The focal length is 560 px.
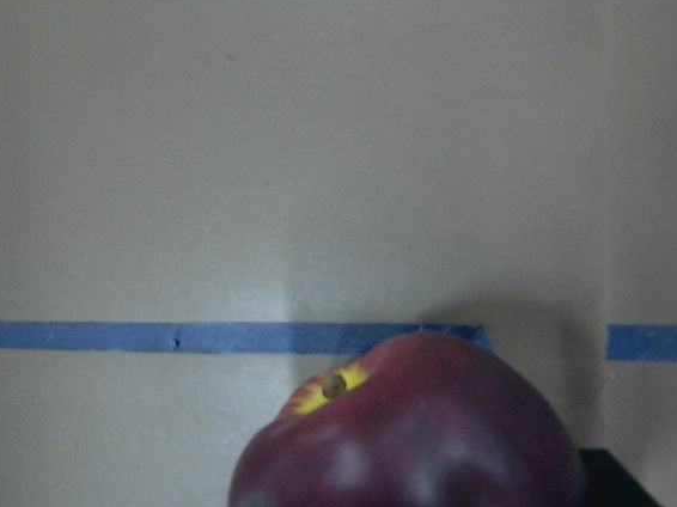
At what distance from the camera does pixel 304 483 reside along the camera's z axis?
0.113 meters

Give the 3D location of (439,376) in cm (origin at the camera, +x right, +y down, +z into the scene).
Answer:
(2.2, 2.6, 11.9)

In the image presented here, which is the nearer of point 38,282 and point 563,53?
point 563,53

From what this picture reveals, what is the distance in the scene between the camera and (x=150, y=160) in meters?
0.184

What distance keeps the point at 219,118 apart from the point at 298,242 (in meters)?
0.047

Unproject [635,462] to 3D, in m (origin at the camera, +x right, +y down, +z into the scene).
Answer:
(0.082, 0.058, 0.149)

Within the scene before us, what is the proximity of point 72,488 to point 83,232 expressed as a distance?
91 millimetres

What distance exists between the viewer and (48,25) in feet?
0.631

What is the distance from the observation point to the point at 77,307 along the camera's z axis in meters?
0.194

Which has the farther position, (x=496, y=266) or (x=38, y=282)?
(x=38, y=282)

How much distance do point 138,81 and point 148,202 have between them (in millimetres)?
39

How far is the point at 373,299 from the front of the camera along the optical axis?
0.167 meters

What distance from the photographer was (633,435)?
0.149 meters

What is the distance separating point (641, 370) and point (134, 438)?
0.527ft

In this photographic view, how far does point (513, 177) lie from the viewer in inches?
6.09

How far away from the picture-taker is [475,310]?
6.26 inches

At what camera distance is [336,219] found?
0.554 feet

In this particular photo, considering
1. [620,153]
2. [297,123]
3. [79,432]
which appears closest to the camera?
[620,153]

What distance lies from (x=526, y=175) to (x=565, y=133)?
1.5cm

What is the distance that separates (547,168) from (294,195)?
7.4 centimetres

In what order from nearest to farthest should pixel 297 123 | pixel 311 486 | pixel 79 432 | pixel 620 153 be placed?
pixel 311 486, pixel 620 153, pixel 297 123, pixel 79 432

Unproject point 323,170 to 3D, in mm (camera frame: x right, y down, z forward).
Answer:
(-4, -25, 169)

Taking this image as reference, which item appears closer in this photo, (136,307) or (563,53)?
(563,53)
